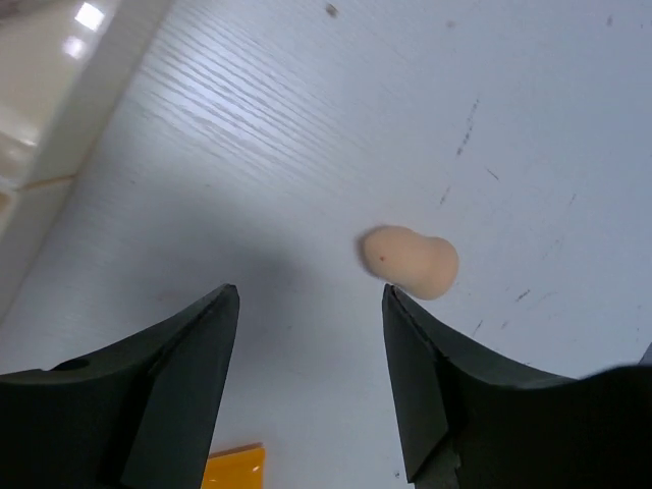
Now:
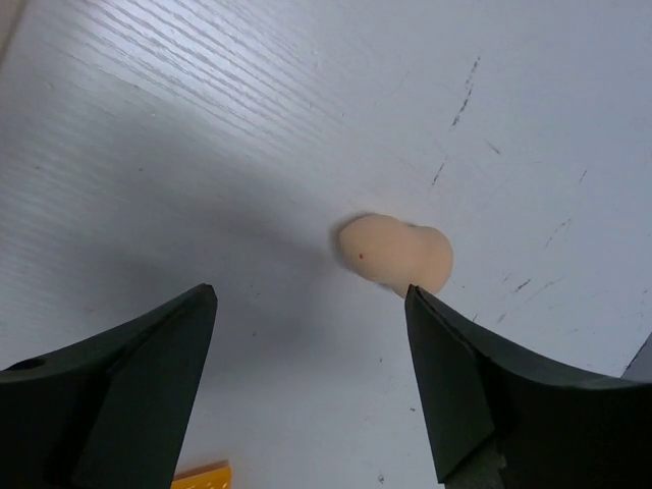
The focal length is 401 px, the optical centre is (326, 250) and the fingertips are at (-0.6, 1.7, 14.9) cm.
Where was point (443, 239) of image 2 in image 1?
[451, 249]
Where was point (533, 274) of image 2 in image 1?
[531, 285]
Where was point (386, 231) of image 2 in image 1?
[402, 240]
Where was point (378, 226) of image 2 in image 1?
[395, 235]
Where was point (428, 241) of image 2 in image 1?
[437, 250]
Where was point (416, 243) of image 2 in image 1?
[427, 251]
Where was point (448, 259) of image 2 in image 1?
[454, 266]
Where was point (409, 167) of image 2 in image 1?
[420, 188]
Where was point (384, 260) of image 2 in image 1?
[400, 263]
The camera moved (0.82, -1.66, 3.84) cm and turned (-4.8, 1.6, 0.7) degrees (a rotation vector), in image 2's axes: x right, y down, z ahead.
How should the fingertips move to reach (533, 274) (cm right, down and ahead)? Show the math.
Match in image 1: (531, 285)
Lens distortion: small
With the camera's turn undone = (531, 285) rotated by (4.8, -1.6, -0.7) degrees = (517, 249)
Parallax in y = 249 - 274 = -25 px
Pixels from centre = 249 - 250 = -1 px
Depth = (focal length * move down - pixels from centre * move ahead) / parallax = (401 * (-1.66) - (-1) * 3.84) / (-25) = (-665.66 - (-3.84)) / (-25) = -661.82 / (-25) = 26.5 cm
Right of the camera = (x - centre x) * depth / focal length = (533 - 326) * 26.5 / 401 = 13.7 cm
Down from the camera = (y - centre y) * depth / focal length = (274 - 250) * 26.5 / 401 = 1.6 cm
From the fingertips = (right, down, depth) - fingertips = (13.7, 1.6, 26.5) - (-0.6, 1.7, 14.9) = (14.3, -0.1, 11.6) cm
Between the fingers? no
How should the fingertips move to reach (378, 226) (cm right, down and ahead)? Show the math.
Match in image 1: (395, 235)
Lens distortion: small
With the camera's turn undone = (395, 235) rotated by (4.8, -1.6, -0.7) degrees = (384, 201)
Parallax in y = 201 - 226 = -25 px
Pixels from centre = 201 - 250 = -49 px
Depth = (focal length * move down - pixels from centre * move ahead) / parallax = (401 * (-1.66) - (-49) * 3.84) / (-25) = (-665.66 - (-188.16)) / (-25) = -477.5 / (-25) = 19.1 cm
Right of the camera = (x - centre x) * depth / focal length = (378 - 326) * 19.1 / 401 = 2.5 cm
Down from the camera = (y - centre y) * depth / focal length = (226 - 250) * 19.1 / 401 = -1.1 cm
From the fingertips = (right, down, depth) - fingertips = (2.5, -1.1, 19.1) - (-0.6, 1.7, 14.9) = (3.1, -2.8, 4.2) cm
Between the fingers? no
